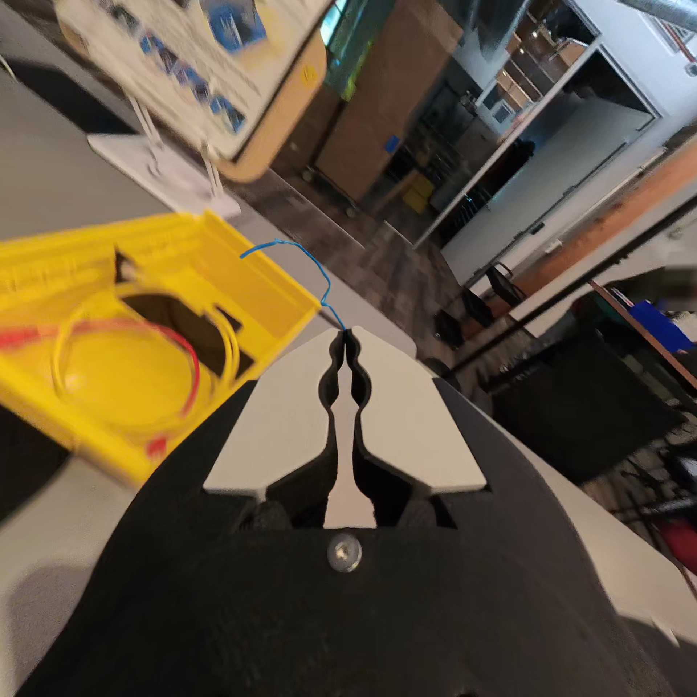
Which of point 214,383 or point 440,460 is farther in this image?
point 214,383

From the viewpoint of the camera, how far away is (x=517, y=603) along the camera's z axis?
0.04 m

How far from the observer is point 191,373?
1.190ft

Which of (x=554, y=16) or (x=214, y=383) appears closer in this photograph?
(x=214, y=383)

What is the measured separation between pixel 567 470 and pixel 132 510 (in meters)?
1.42

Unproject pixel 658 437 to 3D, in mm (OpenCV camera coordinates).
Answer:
(1073, 310, 1013)

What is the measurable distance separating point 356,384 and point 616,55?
4.34 metres

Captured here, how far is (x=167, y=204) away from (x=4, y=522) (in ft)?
1.63

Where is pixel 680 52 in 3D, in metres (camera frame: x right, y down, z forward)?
(2.849, -2.537, 2.510)

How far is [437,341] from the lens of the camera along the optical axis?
262.3 centimetres

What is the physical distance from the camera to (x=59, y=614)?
0.676ft

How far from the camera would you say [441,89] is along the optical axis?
11.978 ft

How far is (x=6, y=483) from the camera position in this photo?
0.21m

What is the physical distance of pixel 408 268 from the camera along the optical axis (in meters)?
3.39

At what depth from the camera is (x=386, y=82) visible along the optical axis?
2442 mm

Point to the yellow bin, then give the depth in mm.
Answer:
[264,275], 438 mm

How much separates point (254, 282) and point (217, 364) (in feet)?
0.48

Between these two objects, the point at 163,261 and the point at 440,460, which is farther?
the point at 163,261

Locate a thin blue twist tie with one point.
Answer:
(327, 276)
